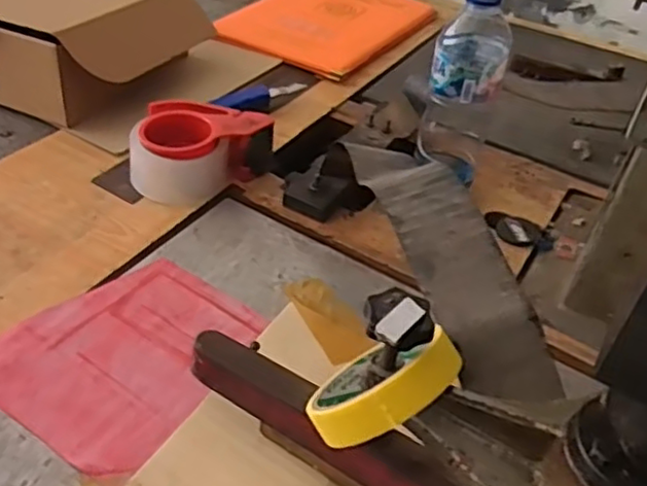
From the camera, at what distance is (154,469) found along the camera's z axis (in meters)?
0.45

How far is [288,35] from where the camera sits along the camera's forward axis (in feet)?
3.30

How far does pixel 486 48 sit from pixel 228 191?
0.963 ft

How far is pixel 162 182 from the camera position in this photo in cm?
65.8

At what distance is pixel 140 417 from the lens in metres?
0.47

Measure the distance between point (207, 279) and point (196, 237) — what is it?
0.199ft

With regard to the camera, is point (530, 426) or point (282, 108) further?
point (282, 108)

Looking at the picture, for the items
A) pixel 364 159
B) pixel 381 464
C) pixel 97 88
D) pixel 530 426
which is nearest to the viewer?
pixel 530 426

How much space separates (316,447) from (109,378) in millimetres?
169

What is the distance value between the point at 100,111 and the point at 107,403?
39.8cm

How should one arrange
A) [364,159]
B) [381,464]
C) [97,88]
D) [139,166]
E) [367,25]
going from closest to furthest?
[381,464] < [364,159] < [139,166] < [97,88] < [367,25]

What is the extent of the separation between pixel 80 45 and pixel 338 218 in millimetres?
347

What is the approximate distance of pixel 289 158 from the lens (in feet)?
2.55

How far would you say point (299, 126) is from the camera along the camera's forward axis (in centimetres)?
83.2

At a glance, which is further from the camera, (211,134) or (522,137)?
(522,137)

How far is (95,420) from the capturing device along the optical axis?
465 mm

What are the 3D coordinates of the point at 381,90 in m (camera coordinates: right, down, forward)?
(0.076, -0.214, 0.930)

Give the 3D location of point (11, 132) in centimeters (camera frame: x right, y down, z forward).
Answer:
(-36.7, -13.0, 73.9)

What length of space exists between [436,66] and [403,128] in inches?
5.45

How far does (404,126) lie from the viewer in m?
0.79

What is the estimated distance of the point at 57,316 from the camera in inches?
20.93

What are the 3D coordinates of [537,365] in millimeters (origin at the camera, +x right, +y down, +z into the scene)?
(122, 70, 415)
